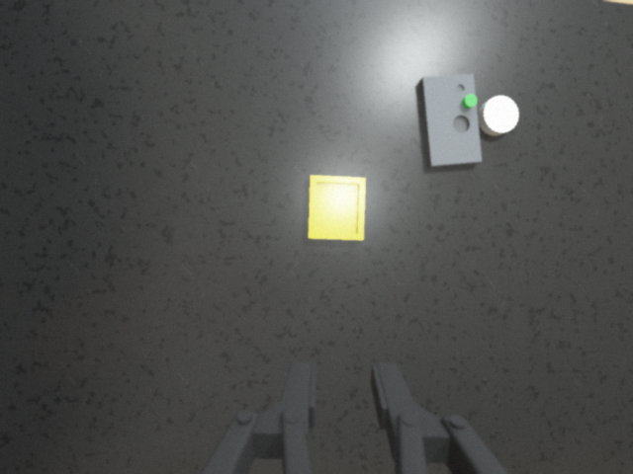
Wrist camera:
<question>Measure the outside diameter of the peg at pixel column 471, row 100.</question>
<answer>0.018 meters</answer>
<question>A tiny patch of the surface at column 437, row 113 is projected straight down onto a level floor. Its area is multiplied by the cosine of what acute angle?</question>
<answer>0°</answer>
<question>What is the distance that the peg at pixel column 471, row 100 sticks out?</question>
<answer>0.010 meters</answer>
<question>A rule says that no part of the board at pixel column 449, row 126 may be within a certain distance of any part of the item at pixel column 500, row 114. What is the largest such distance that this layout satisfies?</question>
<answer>0.008 meters</answer>
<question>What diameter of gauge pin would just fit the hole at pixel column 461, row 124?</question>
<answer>0.026 meters</answer>
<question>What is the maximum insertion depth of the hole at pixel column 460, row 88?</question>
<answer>0.003 meters</answer>
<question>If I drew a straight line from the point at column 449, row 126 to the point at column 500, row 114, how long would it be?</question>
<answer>0.081 meters</answer>
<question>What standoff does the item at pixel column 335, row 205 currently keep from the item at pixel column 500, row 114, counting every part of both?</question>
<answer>0.201 meters</answer>
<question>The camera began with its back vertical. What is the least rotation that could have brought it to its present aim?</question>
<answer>84°</answer>
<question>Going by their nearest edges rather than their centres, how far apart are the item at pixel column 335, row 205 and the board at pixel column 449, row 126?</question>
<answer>0.101 meters</answer>
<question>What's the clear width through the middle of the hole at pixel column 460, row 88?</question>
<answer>0.011 meters</answer>
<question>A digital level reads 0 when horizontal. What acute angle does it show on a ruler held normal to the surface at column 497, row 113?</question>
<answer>90°</answer>
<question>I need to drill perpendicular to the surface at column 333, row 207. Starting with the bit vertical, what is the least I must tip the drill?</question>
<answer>0°</answer>
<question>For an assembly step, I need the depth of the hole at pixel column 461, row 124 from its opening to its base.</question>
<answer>0.006 meters</answer>
